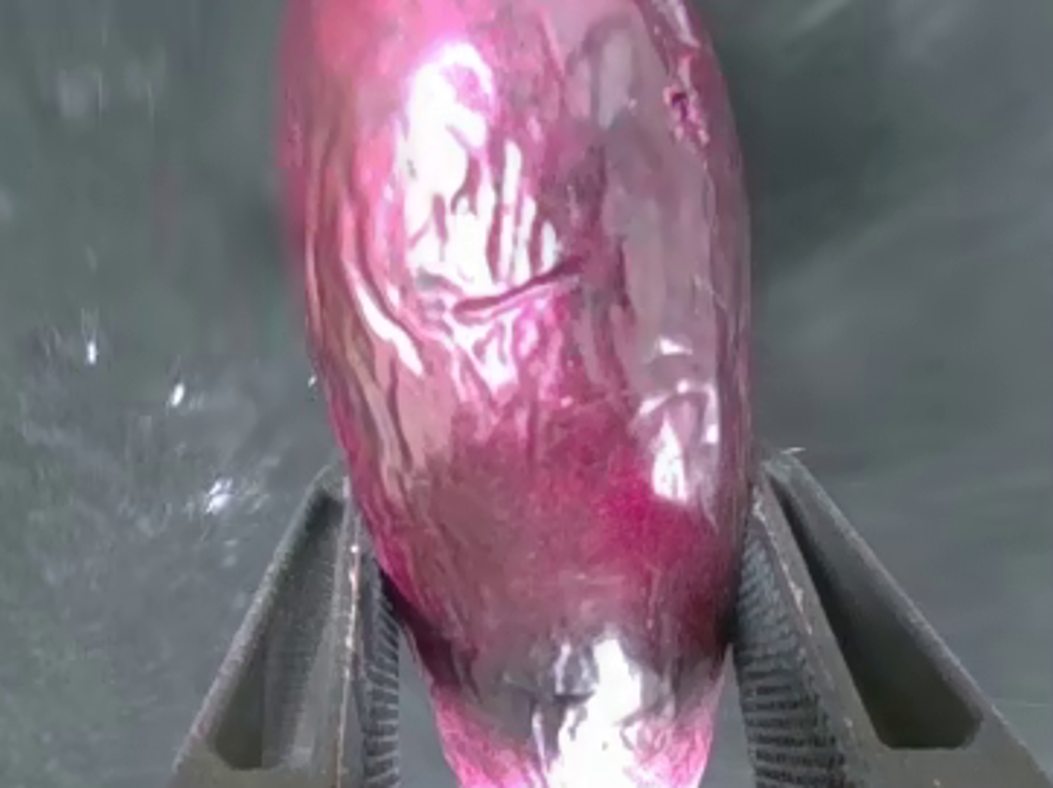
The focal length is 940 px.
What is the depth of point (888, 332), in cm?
15.9
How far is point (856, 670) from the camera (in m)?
0.087
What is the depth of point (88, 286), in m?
0.135
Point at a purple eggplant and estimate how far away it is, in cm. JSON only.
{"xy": [522, 303], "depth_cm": 7.8}
